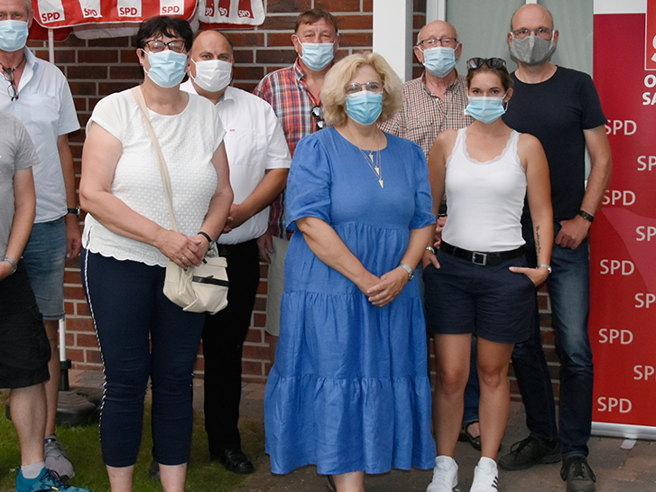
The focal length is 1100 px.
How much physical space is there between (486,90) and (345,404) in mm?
1317

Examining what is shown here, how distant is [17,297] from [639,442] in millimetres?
2886

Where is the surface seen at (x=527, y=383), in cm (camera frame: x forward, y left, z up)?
(492, -90, -62)

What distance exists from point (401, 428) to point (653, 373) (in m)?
1.59

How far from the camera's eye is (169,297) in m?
3.90

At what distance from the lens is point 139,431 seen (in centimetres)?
408

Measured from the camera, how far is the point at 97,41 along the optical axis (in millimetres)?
6414

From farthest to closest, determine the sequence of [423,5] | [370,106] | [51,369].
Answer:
[423,5], [51,369], [370,106]

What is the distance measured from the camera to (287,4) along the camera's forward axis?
6065mm

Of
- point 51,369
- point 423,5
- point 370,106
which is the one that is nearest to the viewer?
point 370,106

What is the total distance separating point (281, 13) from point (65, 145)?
1771 mm

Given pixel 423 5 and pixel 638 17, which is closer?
pixel 638 17

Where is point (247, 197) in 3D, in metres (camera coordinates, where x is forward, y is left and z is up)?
(4.61, 0.33, 0.20)

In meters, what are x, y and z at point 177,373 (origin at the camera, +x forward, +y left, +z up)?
(4.08, 0.56, -0.47)

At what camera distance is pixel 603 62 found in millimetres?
5008

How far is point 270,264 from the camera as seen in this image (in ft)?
16.3

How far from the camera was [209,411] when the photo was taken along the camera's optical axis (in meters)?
4.83

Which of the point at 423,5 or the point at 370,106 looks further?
the point at 423,5

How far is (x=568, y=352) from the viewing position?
15.3 ft

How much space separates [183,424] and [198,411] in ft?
5.28

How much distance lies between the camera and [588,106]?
4.60 metres

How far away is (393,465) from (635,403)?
1.55 meters

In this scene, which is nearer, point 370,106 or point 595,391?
point 370,106
